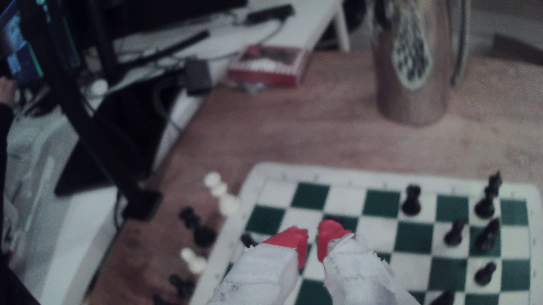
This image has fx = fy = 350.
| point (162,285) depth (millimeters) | 295 |
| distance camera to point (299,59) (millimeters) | 439 |
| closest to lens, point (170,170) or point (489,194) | point (489,194) |
